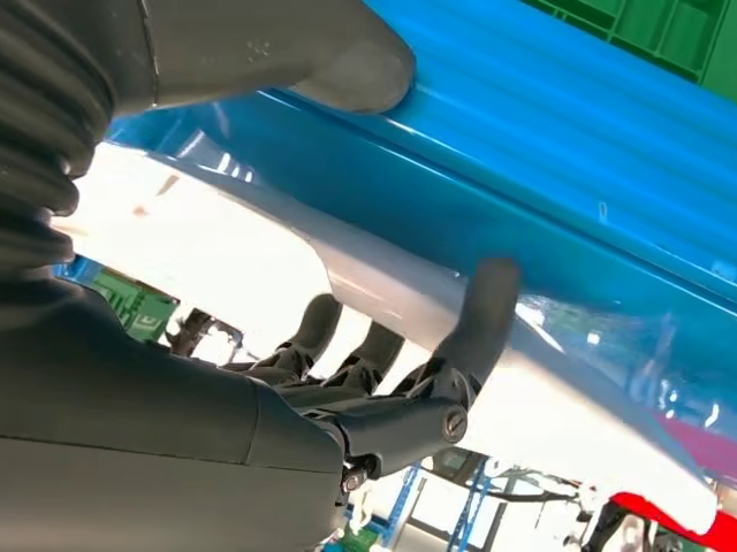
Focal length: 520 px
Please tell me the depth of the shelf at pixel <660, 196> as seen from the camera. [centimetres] 13.3
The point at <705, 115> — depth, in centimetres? 13.3
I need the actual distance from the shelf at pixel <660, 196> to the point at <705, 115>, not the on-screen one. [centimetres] 2.6
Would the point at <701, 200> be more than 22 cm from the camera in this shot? no
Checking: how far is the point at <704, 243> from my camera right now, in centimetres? 13.1
